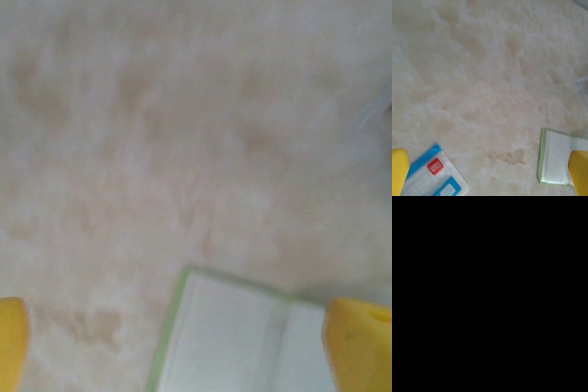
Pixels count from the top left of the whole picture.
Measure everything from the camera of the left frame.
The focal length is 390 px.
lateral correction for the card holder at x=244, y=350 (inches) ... right: 1.9
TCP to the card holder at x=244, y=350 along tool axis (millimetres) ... 120
